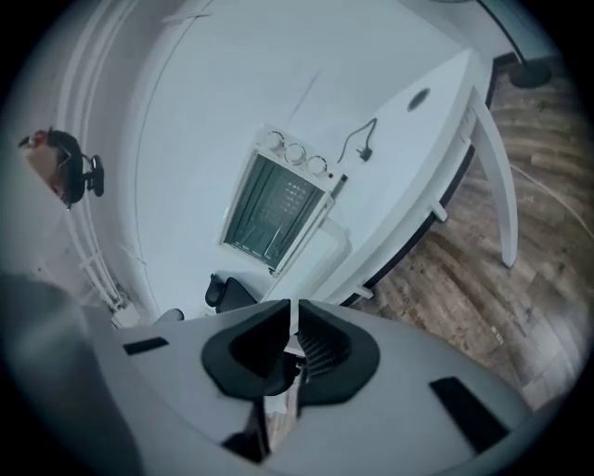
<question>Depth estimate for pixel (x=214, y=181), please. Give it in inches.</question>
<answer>28.7</answer>
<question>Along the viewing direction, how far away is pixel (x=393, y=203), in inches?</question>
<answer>6.1</answer>
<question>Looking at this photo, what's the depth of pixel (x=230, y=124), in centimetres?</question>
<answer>57.9</answer>
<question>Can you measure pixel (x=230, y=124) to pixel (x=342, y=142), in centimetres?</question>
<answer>58.4</answer>
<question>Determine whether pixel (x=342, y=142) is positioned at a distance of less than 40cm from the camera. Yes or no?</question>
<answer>no</answer>
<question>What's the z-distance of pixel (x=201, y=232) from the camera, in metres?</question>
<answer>0.901</answer>
